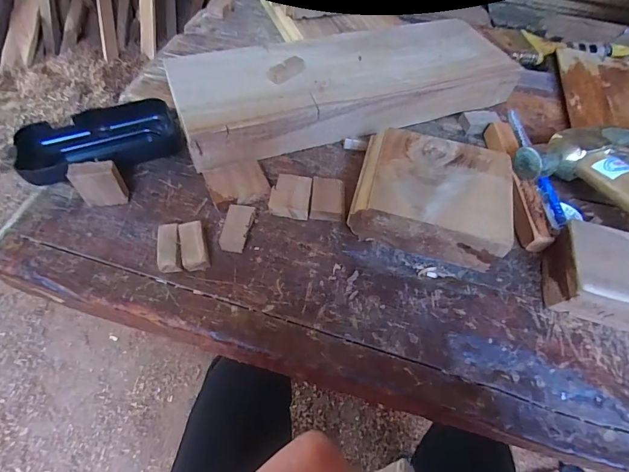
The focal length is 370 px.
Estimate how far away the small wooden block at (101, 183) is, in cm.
25.9
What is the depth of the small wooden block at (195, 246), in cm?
25.2
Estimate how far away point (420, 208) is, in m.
0.258
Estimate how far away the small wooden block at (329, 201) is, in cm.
28.4
